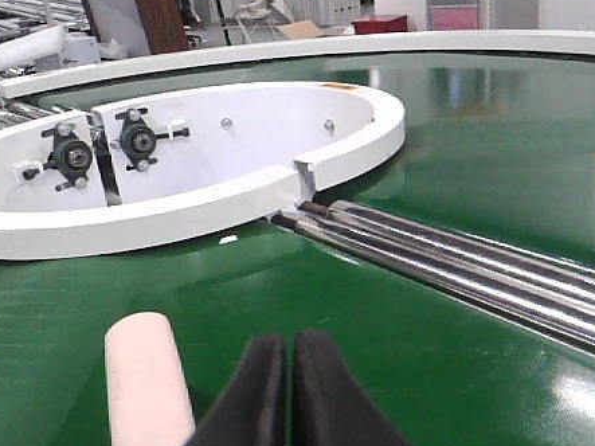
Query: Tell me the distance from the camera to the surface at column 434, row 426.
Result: 0.366 m
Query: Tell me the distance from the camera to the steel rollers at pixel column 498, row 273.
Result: 0.519 m
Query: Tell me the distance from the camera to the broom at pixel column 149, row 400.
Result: 0.318 m
